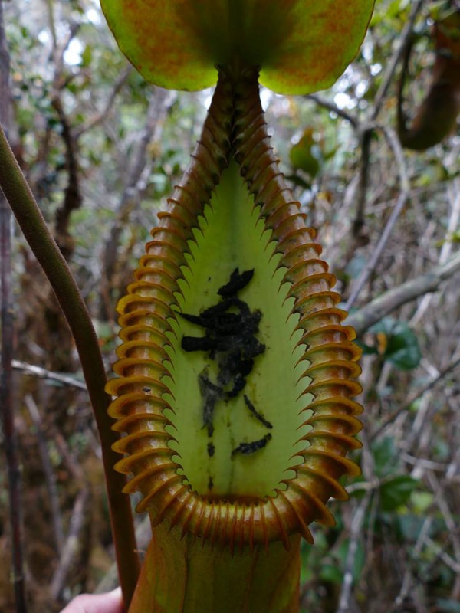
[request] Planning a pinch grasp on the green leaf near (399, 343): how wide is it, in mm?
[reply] Something like 26mm.
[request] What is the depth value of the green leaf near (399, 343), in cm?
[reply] About 47.9cm.
